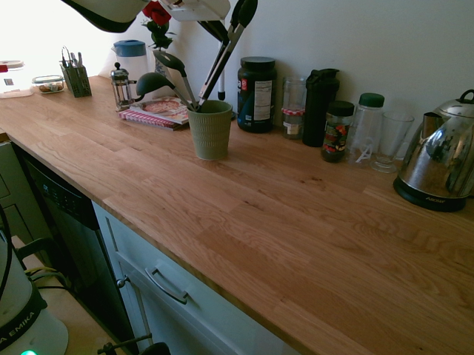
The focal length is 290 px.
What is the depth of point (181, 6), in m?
0.648
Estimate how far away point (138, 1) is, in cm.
50.2
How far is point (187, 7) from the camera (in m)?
0.636
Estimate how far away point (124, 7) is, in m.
0.500
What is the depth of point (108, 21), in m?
0.514
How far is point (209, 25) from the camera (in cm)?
67.5
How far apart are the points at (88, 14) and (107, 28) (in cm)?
3.5
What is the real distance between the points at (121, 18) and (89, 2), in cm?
5.1
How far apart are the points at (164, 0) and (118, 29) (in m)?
0.131
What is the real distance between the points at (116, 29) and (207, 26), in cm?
23.3
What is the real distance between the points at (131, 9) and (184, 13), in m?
0.189
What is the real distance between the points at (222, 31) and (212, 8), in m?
0.129
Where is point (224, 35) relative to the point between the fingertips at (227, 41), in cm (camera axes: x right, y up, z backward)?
-0.8, 0.3, 2.5
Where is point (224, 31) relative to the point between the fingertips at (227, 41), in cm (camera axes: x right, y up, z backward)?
-0.6, 1.2, 2.9
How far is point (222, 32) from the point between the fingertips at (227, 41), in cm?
3.5
